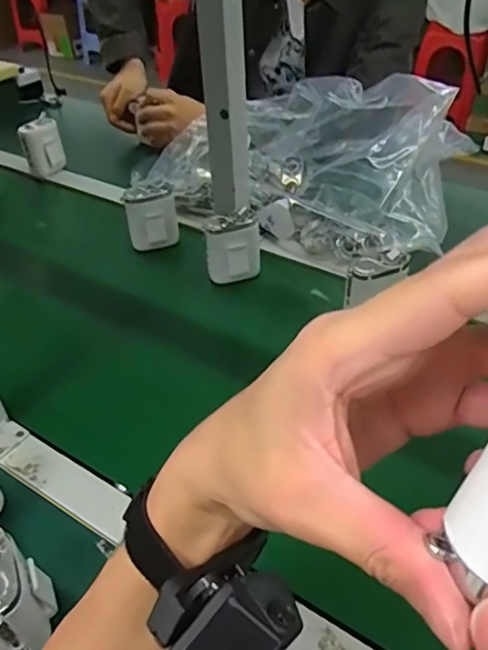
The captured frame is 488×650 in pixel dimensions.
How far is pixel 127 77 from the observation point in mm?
1077

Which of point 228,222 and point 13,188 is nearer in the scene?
point 228,222

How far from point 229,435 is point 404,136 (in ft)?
2.124

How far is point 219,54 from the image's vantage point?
2.245ft

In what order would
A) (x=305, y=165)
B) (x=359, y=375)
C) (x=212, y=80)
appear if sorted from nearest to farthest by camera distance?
(x=359, y=375)
(x=212, y=80)
(x=305, y=165)

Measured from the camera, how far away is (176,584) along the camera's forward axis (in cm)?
20.9

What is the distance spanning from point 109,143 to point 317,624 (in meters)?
1.336

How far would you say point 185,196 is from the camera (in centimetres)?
87.7

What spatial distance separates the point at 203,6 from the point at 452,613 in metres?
0.678

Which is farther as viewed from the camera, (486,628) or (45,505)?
(45,505)

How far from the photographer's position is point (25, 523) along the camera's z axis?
1.593 feet

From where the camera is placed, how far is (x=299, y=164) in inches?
37.37

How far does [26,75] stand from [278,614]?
1.403 metres

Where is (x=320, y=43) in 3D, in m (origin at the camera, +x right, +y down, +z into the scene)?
(0.136, -0.496, 1.052)

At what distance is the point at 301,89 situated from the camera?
850mm

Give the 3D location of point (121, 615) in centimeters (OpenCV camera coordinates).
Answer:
(-5.5, 13.0, 24.4)

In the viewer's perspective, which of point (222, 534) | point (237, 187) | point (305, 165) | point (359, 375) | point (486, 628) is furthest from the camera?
point (305, 165)

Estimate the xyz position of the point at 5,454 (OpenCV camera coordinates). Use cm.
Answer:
(-23.1, 12.6, 54.4)

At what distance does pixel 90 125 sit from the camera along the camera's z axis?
143.2 centimetres

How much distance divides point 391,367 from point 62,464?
441 mm

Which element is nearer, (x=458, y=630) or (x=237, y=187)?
(x=458, y=630)

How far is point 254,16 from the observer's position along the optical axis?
1114 millimetres

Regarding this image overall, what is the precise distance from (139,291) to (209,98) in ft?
0.960
